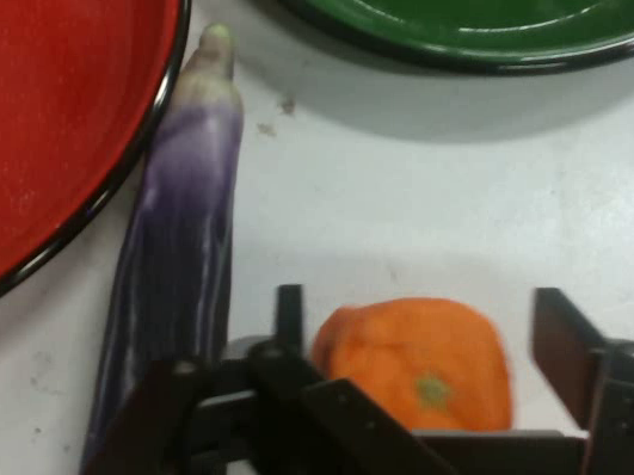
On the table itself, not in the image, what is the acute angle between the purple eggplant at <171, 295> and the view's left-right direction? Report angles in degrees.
87 deg

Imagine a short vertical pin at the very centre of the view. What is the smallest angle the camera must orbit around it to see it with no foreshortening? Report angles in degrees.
74 deg

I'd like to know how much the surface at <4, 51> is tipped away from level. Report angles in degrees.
1 deg

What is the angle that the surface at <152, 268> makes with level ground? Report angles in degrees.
3 deg

